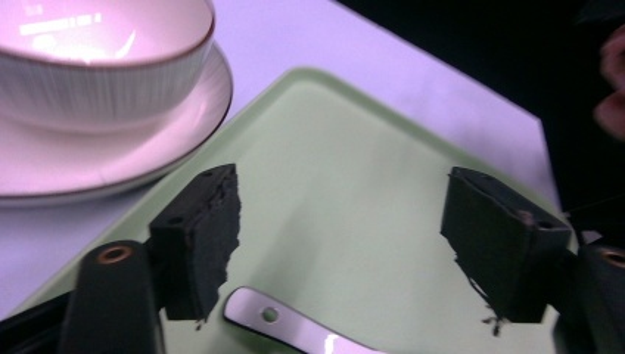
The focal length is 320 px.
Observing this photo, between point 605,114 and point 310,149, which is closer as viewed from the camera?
point 310,149

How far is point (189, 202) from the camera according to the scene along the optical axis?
0.252ft

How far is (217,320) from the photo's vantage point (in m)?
0.137

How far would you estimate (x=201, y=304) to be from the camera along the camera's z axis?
7.4 cm

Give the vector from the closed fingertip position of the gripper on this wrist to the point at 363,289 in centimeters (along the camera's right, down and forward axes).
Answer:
(1.8, 5.3, 5.9)

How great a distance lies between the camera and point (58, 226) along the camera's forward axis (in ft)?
0.460

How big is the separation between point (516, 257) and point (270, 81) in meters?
0.233

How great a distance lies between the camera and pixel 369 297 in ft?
0.560

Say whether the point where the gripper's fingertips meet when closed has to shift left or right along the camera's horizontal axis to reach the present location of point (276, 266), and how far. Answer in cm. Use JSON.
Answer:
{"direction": "left", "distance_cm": 2.8}

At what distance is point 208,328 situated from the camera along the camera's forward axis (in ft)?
0.440

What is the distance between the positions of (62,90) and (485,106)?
1.363 ft

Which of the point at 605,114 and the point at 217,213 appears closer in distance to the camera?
the point at 217,213

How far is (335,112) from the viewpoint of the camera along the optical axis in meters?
0.268

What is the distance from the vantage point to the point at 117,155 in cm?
16.3

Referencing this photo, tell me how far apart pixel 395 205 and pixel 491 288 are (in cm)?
14.3

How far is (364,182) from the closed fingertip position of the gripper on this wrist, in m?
0.116

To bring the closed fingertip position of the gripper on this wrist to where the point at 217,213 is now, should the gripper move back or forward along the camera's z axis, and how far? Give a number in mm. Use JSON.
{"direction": "back", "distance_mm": 31}

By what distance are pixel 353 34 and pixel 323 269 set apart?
0.314m

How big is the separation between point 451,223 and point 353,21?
0.387 m

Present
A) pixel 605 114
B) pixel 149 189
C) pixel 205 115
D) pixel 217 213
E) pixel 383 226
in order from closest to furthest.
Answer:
pixel 217 213
pixel 149 189
pixel 205 115
pixel 383 226
pixel 605 114

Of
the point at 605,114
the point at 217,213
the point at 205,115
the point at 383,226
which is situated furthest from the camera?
the point at 605,114

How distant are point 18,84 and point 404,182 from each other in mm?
219

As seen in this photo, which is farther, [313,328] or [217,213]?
[313,328]

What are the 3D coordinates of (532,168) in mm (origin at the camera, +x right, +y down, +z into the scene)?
(232, -9, 334)

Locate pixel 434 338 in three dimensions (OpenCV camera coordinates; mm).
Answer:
(64, 85, 168)

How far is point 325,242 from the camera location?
18.2 cm

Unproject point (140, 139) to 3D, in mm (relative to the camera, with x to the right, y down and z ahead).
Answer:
(-94, -21, 174)
